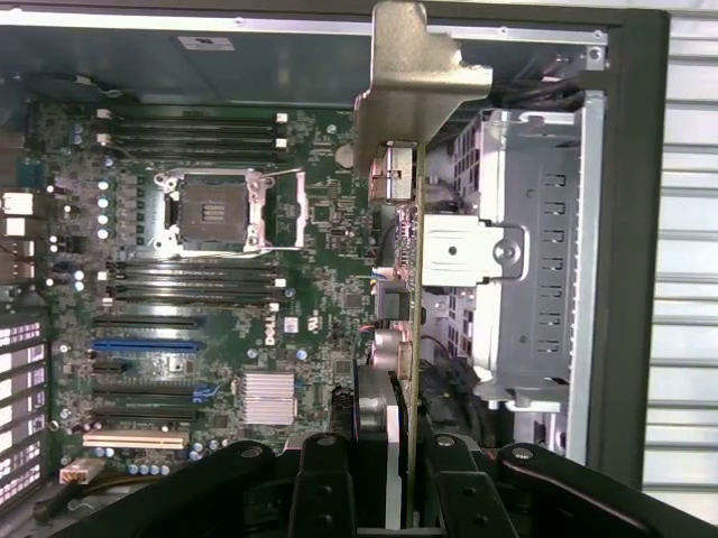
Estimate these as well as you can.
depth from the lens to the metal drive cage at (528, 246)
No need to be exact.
30 centimetres
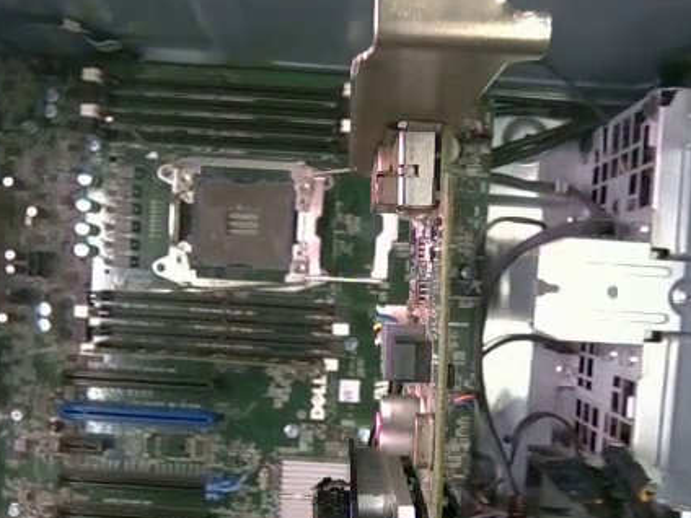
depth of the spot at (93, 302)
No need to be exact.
38 centimetres
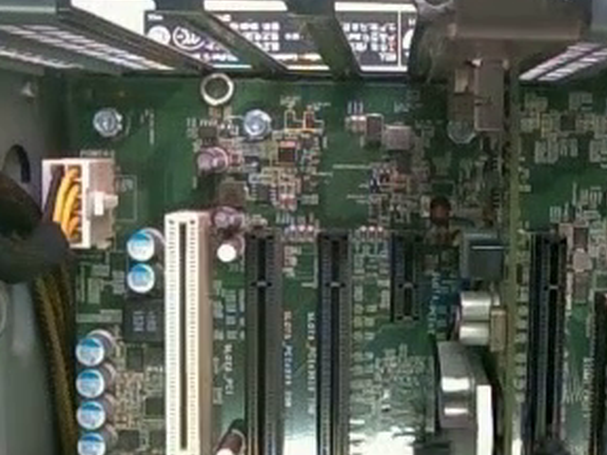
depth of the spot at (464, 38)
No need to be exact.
13 centimetres
